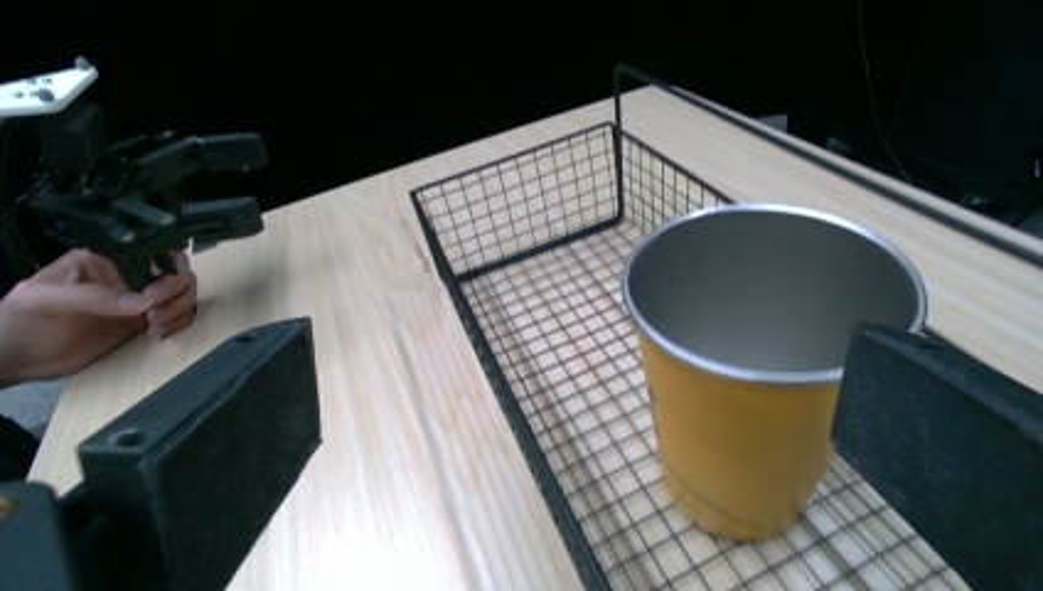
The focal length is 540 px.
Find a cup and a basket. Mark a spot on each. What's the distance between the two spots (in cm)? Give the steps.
Cup: pixel (753, 279), depth ≈ 21.4 cm
Basket: pixel (535, 220), depth ≈ 43.2 cm
Gap in the image plane ≈ 9.8 cm
Depth gap = 43.2 - 21.4 = 21.8 cm
Straight-line distance = sqrt(gap in the image plane^2 + depth gap^2) = sqrt(9.8^2 + 21.8^2) = 23.9 cm
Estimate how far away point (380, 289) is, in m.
0.396
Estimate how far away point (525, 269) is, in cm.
37.9
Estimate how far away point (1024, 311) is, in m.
0.283
